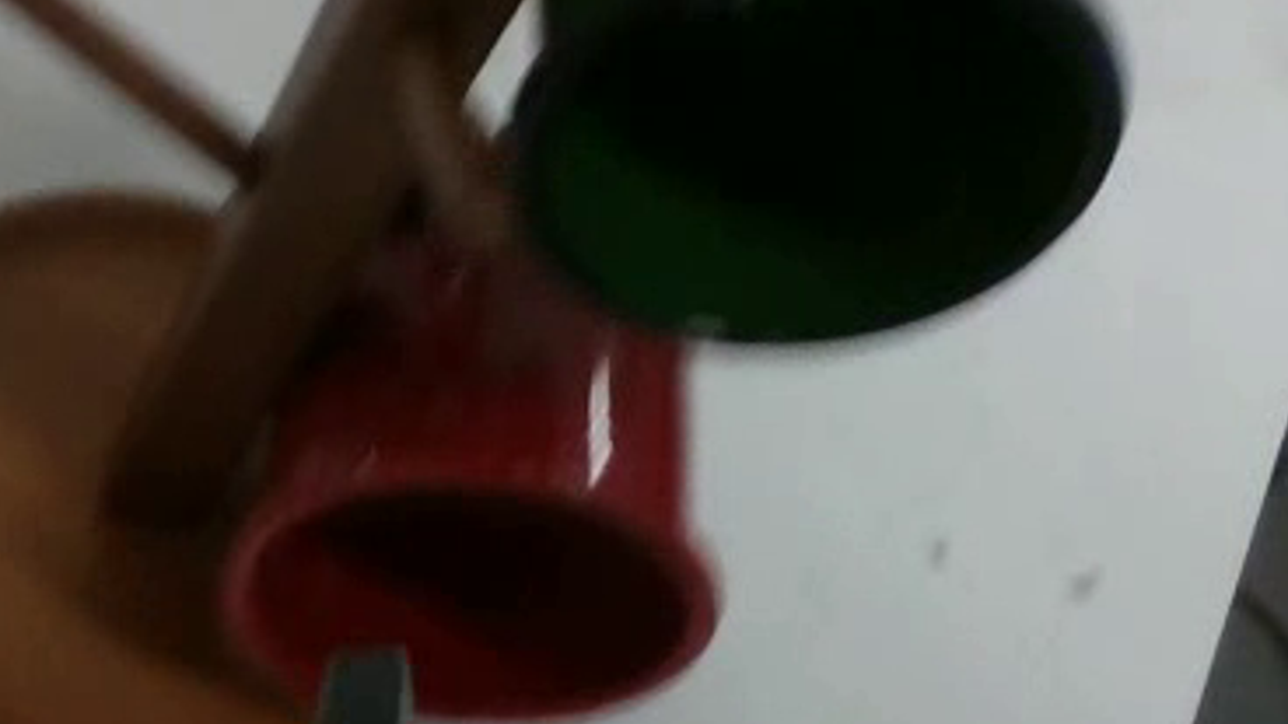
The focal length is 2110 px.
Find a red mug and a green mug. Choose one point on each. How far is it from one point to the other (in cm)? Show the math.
Red mug: at (474, 484), depth ≈ 37.1 cm
Green mug: at (824, 92), depth ≈ 36.1 cm
Difference in the image plane ≈ 9.0 cm
Depth difference = 37.1 − 36.1 = 1.0 cm
Total distance = √(difference in the image plane² + depth difference²) = √(9.0² + 1.0²) = 9.1 cm
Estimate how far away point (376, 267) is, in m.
0.390
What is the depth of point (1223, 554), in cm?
62.0
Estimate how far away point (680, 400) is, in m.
0.413
